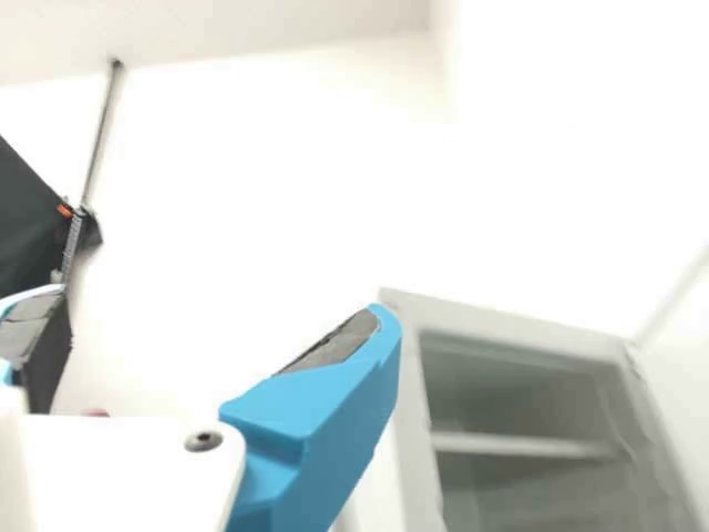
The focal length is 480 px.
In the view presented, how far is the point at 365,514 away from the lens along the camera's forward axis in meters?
0.356

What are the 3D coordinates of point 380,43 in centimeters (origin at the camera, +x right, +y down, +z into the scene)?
(3.2, -33.4, 73.0)

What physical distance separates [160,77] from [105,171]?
175mm

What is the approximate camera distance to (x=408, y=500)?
32.0 centimetres

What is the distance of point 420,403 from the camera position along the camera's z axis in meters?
0.349

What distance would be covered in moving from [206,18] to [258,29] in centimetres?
7.4

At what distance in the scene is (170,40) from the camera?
2.417ft

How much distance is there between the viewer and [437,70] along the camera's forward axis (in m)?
0.703

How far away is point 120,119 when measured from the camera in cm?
70.2

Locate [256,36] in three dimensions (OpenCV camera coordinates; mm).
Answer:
(-156, -350, 740)

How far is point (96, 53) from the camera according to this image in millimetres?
748

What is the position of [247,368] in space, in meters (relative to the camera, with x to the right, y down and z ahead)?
(-0.093, 0.086, 0.404)

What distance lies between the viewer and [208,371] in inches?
16.07

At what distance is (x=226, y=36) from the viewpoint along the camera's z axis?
0.736 metres
